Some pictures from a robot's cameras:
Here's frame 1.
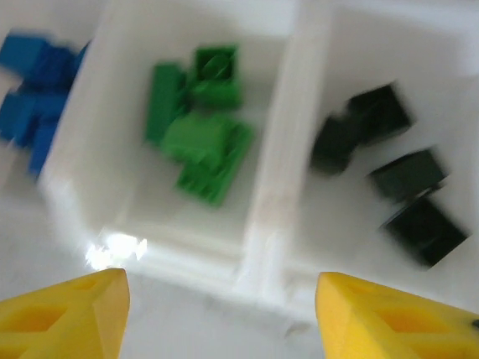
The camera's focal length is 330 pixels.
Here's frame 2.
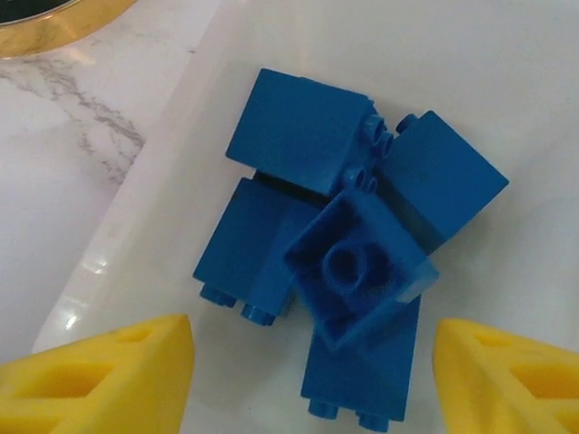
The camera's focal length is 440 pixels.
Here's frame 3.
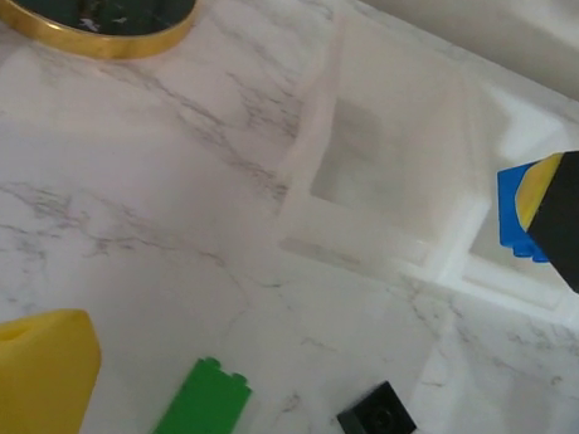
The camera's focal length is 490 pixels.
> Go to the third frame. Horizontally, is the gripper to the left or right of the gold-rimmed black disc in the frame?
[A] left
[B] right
[B] right
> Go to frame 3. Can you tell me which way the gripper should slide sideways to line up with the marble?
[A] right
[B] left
[B] left
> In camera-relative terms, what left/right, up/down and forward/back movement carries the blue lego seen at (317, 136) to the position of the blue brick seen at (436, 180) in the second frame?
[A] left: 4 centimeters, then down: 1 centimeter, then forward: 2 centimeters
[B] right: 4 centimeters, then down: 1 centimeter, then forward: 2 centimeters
[B] right: 4 centimeters, then down: 1 centimeter, then forward: 2 centimeters
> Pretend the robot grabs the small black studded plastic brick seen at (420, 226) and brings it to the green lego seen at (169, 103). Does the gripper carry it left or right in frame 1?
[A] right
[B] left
[B] left
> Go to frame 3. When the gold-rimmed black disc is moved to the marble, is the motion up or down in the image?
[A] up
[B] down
[B] down
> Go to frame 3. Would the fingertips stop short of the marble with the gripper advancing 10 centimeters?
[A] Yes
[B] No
[A] Yes
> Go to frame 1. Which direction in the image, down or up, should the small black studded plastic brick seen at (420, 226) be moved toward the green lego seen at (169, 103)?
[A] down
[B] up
[B] up
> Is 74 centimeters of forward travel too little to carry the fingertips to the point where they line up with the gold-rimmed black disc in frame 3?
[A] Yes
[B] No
[B] No
